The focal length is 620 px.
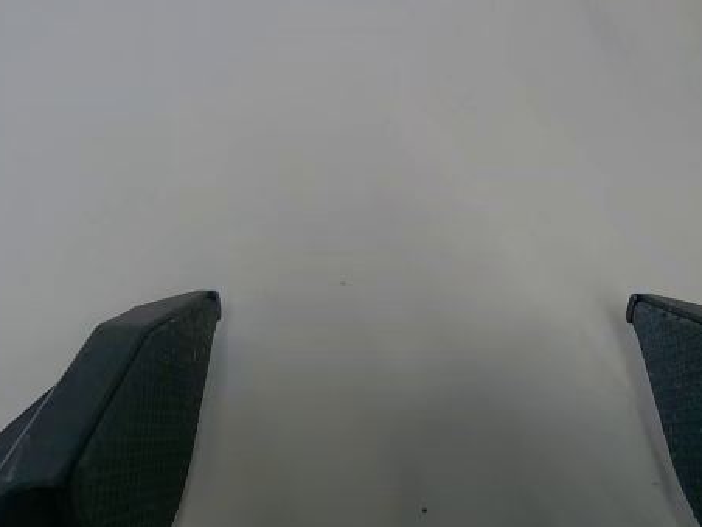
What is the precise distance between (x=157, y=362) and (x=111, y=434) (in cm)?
1.3

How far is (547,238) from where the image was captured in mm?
124

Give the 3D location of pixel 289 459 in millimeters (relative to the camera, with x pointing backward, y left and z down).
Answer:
(-93, 9, 30)

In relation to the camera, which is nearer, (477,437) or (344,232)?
(477,437)

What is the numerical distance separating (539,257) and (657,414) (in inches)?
1.44

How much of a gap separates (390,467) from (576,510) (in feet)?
0.092

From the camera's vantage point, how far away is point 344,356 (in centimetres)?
10.4

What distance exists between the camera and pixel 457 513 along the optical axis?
88mm

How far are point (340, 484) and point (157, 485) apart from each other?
2.8 centimetres

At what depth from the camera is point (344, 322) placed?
0.357ft

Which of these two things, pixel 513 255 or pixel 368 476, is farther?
pixel 513 255

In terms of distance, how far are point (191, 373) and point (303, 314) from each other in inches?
1.09

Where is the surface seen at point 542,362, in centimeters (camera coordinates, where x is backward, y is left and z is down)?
(-10.5, -3.3, 1.7)

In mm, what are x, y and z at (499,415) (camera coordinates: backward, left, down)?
(-99, -24, 25)

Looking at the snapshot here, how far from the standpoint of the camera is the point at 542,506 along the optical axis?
0.292 feet

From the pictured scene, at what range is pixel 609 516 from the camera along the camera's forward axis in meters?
0.088

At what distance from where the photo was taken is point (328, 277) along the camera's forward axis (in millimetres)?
116

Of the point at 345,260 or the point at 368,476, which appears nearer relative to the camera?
the point at 368,476

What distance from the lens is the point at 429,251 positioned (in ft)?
0.397

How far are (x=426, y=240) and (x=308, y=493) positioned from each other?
0.181 feet

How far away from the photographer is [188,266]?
0.117 m
